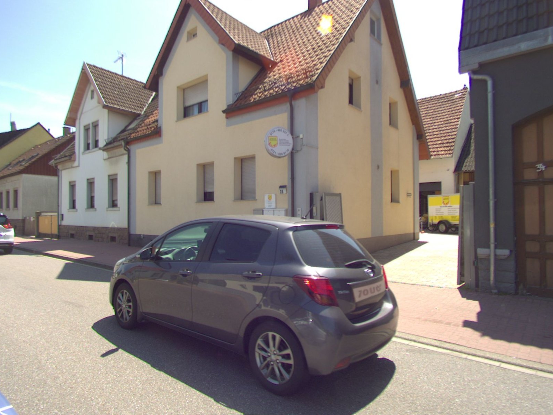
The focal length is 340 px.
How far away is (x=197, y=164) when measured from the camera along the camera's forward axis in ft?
38.8

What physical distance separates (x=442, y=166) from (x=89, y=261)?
20629 mm

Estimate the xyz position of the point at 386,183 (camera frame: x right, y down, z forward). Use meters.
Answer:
(4.11, -0.89, 13.34)

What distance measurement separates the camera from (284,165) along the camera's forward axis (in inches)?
377

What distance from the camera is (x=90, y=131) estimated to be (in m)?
17.9

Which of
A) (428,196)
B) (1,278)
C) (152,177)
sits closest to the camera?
(1,278)

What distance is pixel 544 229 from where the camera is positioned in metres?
6.55

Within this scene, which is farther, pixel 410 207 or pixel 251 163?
pixel 410 207

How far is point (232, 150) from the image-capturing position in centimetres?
1080

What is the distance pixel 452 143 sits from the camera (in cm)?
2218

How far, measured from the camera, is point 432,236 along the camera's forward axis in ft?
58.7

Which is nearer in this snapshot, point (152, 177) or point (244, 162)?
point (244, 162)

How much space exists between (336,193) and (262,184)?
2.20 metres

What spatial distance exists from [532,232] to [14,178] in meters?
31.7

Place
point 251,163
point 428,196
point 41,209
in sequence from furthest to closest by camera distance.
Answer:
point 41,209, point 428,196, point 251,163

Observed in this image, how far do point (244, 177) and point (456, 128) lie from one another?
17652 mm

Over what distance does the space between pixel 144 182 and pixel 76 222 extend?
7.48 meters

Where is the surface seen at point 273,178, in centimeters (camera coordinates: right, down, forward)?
(-10, -78, 981)

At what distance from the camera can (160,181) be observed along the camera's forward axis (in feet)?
45.3

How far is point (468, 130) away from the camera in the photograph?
25267 millimetres

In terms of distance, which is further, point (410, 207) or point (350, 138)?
point (410, 207)

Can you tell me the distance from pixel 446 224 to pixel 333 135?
1204 cm

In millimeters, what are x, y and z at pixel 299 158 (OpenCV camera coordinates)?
(587, -1262, 9210)
